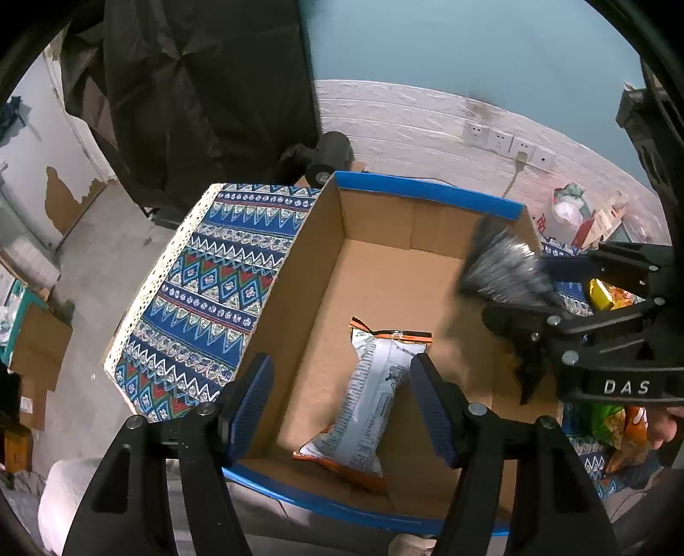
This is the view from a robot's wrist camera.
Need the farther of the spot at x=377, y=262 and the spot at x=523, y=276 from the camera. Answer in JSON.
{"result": "spot at x=377, y=262"}
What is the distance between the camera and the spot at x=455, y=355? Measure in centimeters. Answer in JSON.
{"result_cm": 26.3}
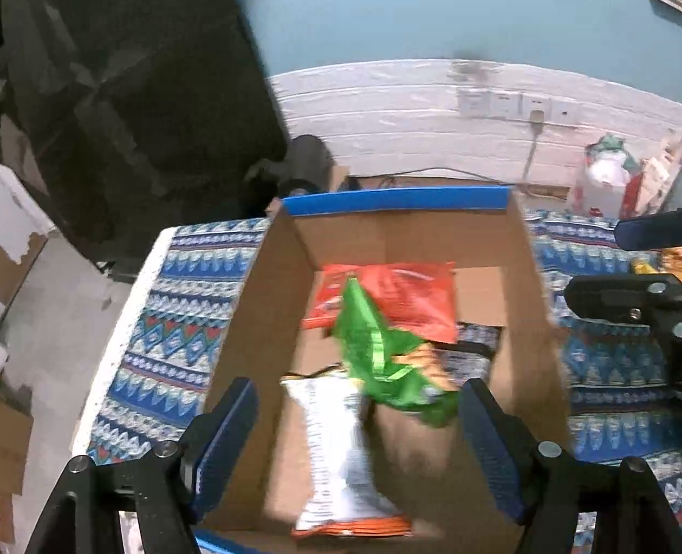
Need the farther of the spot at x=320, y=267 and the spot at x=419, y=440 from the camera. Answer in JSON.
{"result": "spot at x=320, y=267"}
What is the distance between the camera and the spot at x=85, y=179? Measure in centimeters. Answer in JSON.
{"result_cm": 49.0}
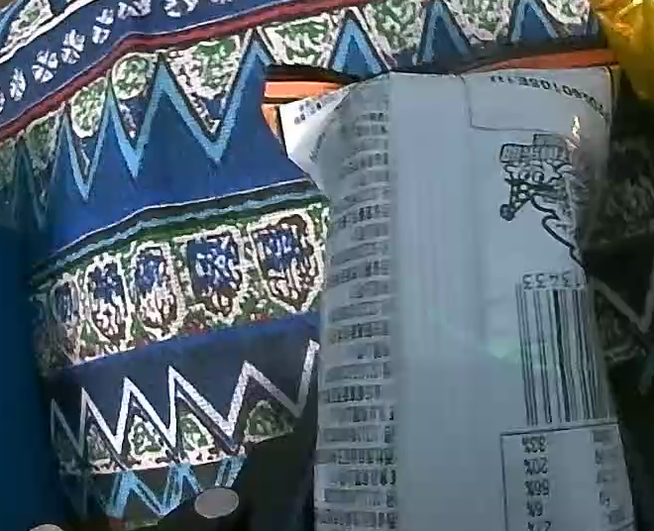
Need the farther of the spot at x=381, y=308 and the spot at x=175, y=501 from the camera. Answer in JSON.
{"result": "spot at x=175, y=501"}
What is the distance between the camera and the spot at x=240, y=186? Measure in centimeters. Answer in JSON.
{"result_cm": 15.2}
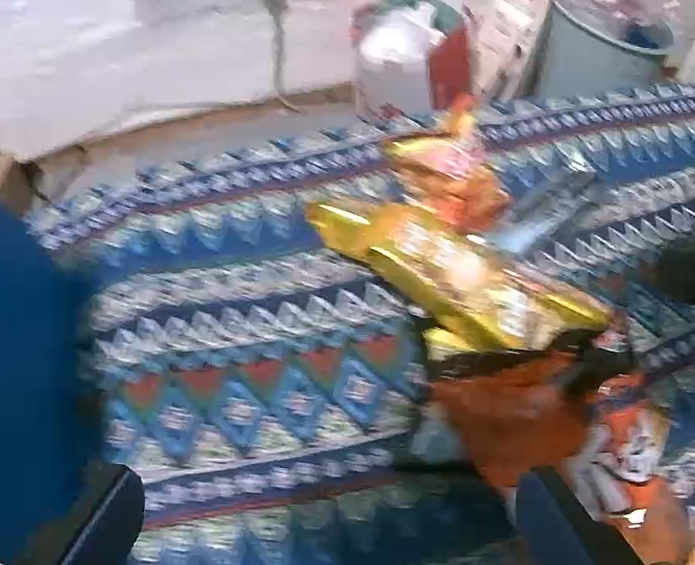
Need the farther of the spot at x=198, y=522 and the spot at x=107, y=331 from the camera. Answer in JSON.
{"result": "spot at x=107, y=331"}
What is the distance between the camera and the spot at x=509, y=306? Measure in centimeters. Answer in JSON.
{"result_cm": 25.4}
